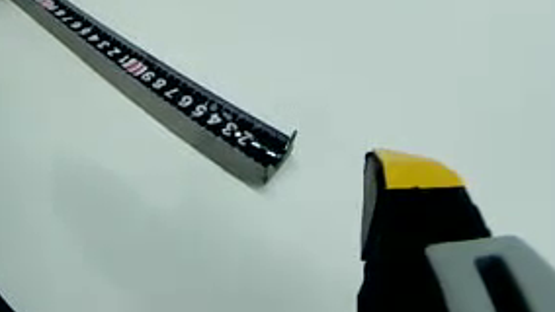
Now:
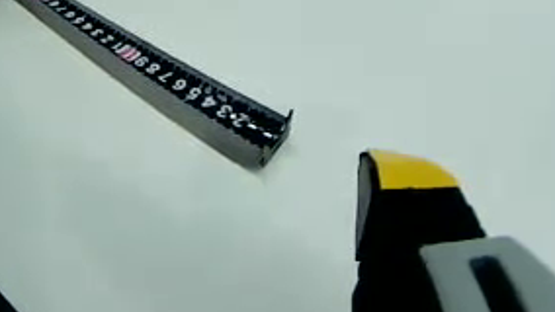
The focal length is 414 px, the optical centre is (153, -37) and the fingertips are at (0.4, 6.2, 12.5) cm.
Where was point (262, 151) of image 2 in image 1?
[266, 169]
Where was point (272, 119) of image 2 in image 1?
[276, 139]
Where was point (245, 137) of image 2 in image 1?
[249, 155]
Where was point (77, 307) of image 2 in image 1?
out of view
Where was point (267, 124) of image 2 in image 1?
[271, 143]
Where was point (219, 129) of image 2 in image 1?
[224, 147]
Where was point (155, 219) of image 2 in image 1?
[158, 231]
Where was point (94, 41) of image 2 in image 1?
[100, 54]
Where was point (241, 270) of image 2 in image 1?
[242, 281]
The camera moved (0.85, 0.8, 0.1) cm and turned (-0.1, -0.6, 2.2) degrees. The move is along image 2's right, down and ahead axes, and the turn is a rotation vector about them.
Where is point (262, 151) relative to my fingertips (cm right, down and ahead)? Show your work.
In image 1: (266, 169)
Lens distortion: too large to triangulate
Depth by eye ≈ 17.5 cm
Right of the camera ≈ 5.1 cm
Down from the camera ≈ 8.8 cm
From the fingertips = (right, down, depth) - fingertips = (5.1, 8.8, 17.5) - (0.4, 6.2, 12.5) = (4.7, 2.6, 5.0) cm
Would the fingertips close on that exact spot? no
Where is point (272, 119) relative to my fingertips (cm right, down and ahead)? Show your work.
In image 1: (276, 139)
Lens distortion: too large to triangulate
Depth by eye ≈ 18.5 cm
Right of the camera ≈ 5.8 cm
Down from the camera ≈ 7.6 cm
From the fingertips = (right, down, depth) - fingertips = (5.8, 7.6, 18.5) - (0.4, 6.2, 12.5) = (5.4, 1.4, 6.0) cm
Would the fingertips close on that exact spot? no
